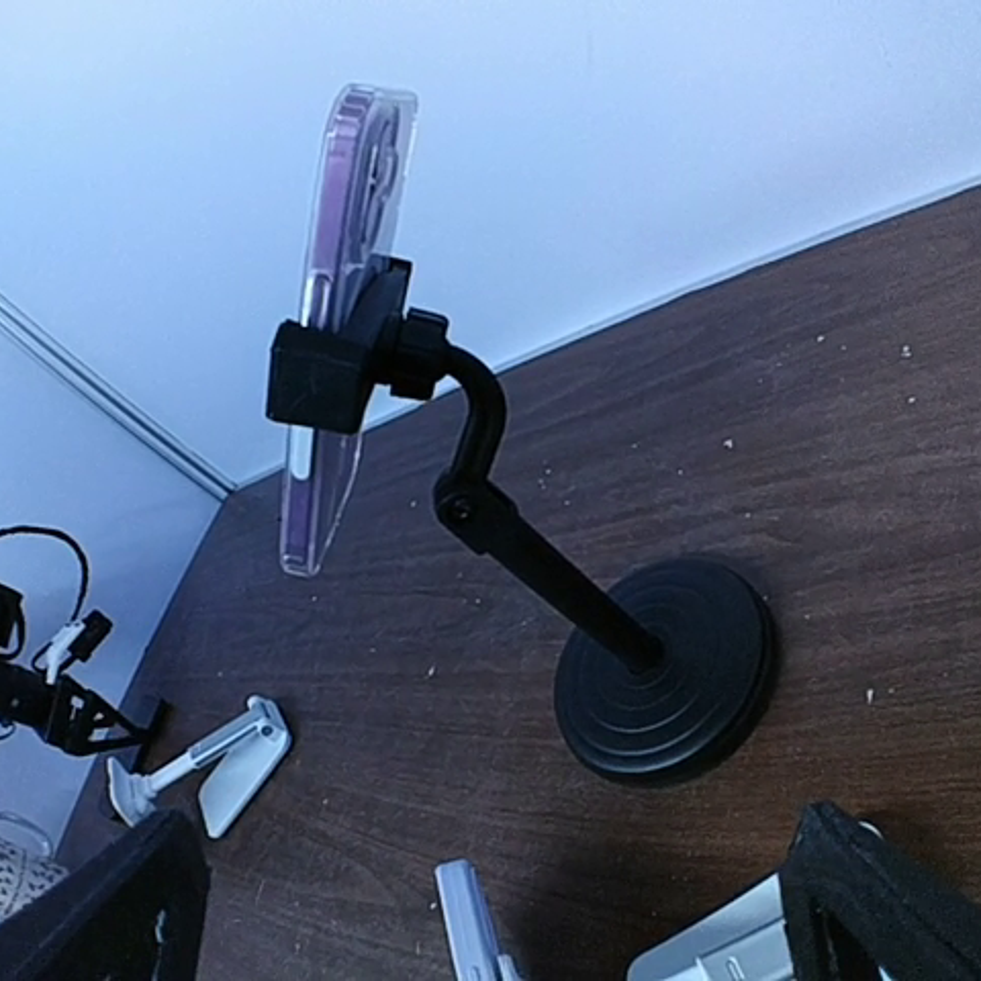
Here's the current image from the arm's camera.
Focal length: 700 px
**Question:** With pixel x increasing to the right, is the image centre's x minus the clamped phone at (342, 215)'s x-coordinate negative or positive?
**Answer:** positive

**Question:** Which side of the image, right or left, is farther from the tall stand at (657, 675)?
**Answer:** left

